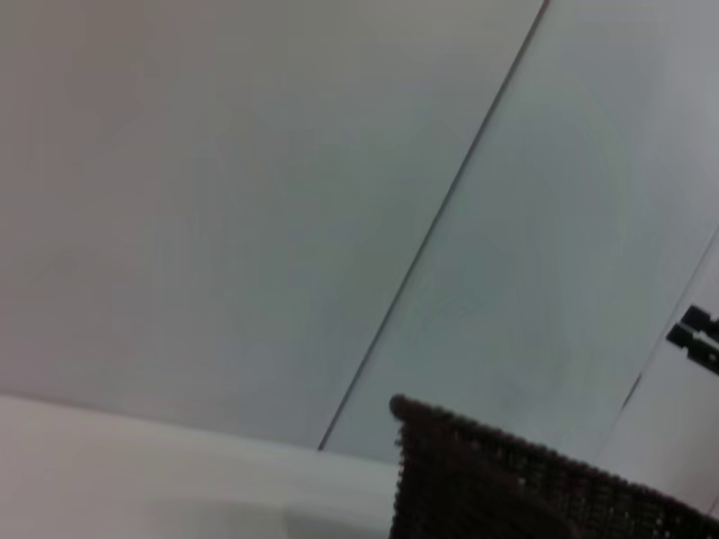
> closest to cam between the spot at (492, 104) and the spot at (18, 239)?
spot at (18, 239)
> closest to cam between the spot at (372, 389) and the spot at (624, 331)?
spot at (372, 389)
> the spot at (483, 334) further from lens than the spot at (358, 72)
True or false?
True.
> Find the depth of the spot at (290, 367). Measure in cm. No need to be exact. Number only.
51
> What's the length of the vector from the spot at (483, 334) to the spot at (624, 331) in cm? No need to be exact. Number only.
19
